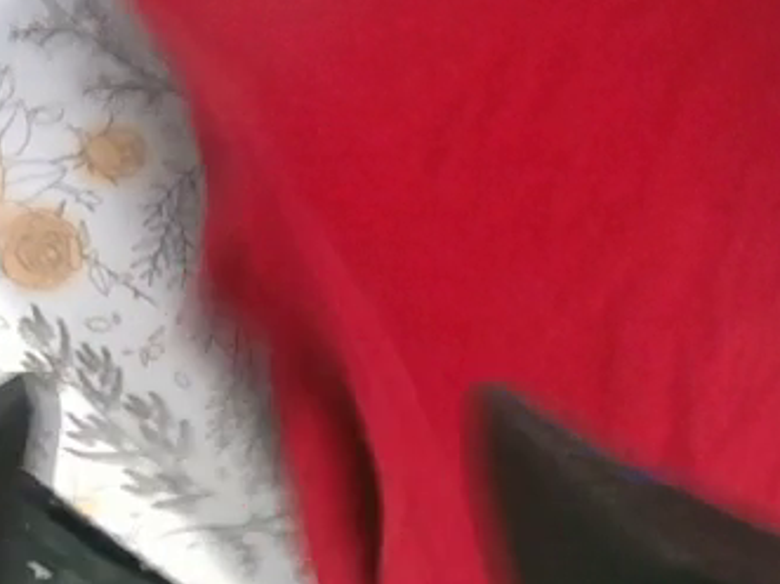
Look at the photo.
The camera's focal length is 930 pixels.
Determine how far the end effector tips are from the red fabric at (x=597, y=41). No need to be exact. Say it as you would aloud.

twenty-six centimetres

